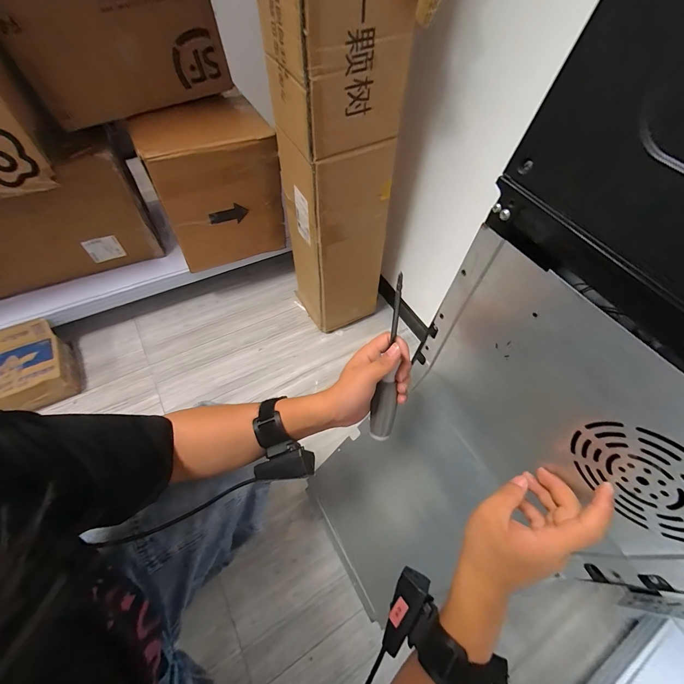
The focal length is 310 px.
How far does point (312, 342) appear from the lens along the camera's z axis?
1002 mm

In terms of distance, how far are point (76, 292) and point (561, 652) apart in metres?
1.43

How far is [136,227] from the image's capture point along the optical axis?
87.2cm

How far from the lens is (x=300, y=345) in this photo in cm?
99.2

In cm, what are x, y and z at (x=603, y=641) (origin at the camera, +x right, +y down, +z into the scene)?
(54.0, 61.9, 65.0)

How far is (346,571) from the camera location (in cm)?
68.4

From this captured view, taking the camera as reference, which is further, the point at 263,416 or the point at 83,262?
the point at 83,262

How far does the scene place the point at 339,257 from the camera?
80.0 cm

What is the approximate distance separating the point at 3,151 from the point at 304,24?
0.59m

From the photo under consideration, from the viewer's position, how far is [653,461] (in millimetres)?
227

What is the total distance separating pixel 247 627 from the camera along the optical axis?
25.13 inches

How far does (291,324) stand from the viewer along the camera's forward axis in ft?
3.42

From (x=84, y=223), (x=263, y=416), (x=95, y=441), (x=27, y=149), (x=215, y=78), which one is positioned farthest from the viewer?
(x=84, y=223)

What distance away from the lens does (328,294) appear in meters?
0.90

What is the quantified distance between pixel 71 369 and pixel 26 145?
523 millimetres

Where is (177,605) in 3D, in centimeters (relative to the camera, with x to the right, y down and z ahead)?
(-22.9, 36.7, 43.8)

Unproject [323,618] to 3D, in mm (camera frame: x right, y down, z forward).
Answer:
(-39, 570, 649)

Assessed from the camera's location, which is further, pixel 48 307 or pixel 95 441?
pixel 48 307

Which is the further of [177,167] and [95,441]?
[177,167]

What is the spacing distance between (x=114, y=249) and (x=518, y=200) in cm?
101.4

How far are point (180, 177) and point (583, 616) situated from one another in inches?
52.00

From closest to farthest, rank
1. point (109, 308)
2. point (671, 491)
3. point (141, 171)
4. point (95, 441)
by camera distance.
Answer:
point (671, 491), point (95, 441), point (109, 308), point (141, 171)

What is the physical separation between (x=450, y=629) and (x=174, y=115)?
1.01 m
